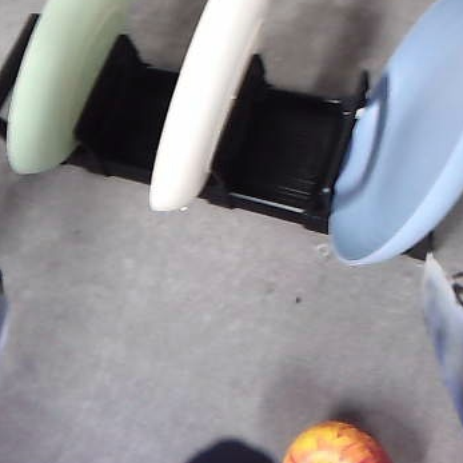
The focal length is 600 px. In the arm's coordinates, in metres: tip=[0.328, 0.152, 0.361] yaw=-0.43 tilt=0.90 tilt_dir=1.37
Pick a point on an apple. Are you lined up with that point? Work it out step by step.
Apple: at (334, 459)
Going straight down, the gripper lands at: (340, 424)
Offset right in the image ≈ -0.004 m
Offset up in the image ≈ -0.020 m
Image right, in the arm's axes = (cos(yaw), sin(yaw)) = (cos(-0.43), sin(-0.43)) = (0.909, -0.417)
Image up, in the arm's axes = (-sin(yaw), cos(yaw)) = (0.417, 0.909)
Move = offset right × image right + offset up × image up = -0.004 × (0.909, -0.417) + (-0.020) × (0.417, 0.909) = (-0.012, -0.017) m
Goal = tip + move = (0.328, 0.152) + (-0.012, -0.017) = (0.316, 0.135) m
Distance to move = √((-0.012)² + (-0.017)²) = 0.021 m
Lined up (within 0.02 m)? 0.021 ≥ 0.02, so no
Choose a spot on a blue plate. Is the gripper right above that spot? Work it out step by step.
Blue plate: at (426, 127)
Going straight down, the gripper lands at: (340, 424)
Offset right in the image ≈ 0.078 m
Offset up in the image ≈ 0.181 m
Image right, in the arm's axes = (cos(yaw), sin(yaw)) = (cos(-0.43), sin(-0.43)) = (0.909, -0.417)
Image up, in the arm's axes = (-sin(yaw), cos(yaw)) = (0.417, 0.909)
Move = offset right × image right + offset up × image up = 0.078 × (0.909, -0.417) + 0.181 × (0.417, 0.909) = (0.146, 0.132) m
Goal = tip + move = (0.328, 0.152) + (0.146, 0.132) = (0.474, 0.284) m
Distance to move = √(0.146² + 0.132²) = 0.197 m
Lined up (within 0.02 m)? 0.197 ≥ 0.02, so no
